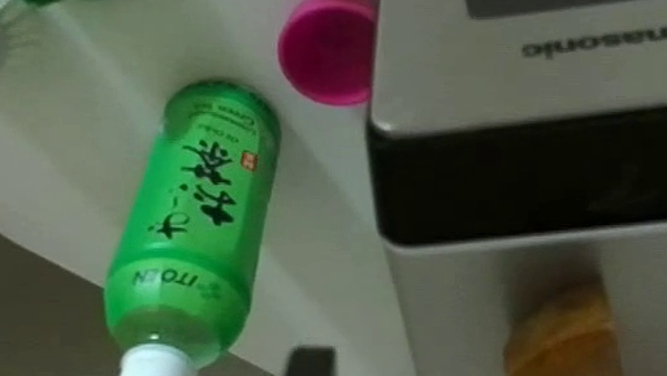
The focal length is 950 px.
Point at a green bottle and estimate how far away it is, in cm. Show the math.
Position in the image: (185, 258)
Edges: (121, 239), (253, 272)
Span in pixels = sqrt((253 - 121)^2 + (272 - 239)^2) = 136 px
Physical span: about 6.3 cm
Depth = focal length * physical span / span in pixels = 950 * 6.3 / 136 = 44.0 cm
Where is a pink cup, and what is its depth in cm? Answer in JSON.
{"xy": [324, 50], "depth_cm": 48.5}
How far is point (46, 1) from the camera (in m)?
0.432
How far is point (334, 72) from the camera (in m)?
0.493
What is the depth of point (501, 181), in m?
0.190
